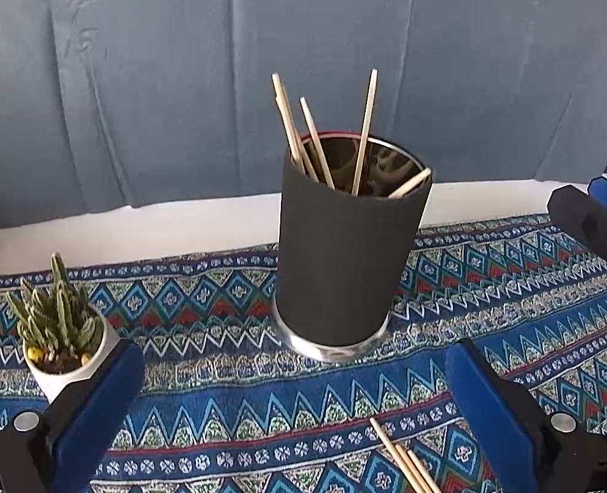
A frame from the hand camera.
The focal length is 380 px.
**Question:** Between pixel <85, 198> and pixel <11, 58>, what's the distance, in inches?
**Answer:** 8.1

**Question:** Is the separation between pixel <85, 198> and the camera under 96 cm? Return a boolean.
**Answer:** true

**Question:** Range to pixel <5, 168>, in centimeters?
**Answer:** 36.0

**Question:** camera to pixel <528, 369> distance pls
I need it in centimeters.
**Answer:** 31.7

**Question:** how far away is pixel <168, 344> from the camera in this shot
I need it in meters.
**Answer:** 0.313

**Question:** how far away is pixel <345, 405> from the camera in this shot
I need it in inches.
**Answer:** 11.3

